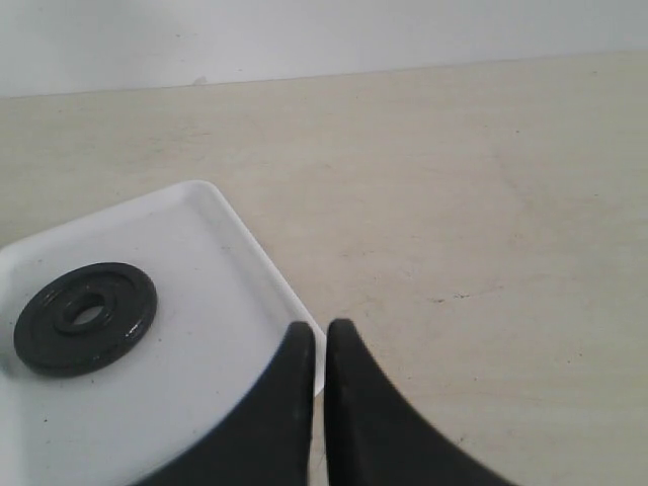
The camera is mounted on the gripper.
1. Measure the sideways offset of the white tray at x=203, y=304 from the jaws. Report lengths in cm. Format: JSON Use signs: + is right.
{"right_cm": -8.2}
2. What is the distance that the fingertips are from the black plate at x=85, y=319? Report lengths in cm. Format: JSON
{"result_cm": 28.8}
3. Need depth of the white tray at x=203, y=304 from the camera. Report lengths in cm. Format: JSON
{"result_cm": 35.6}
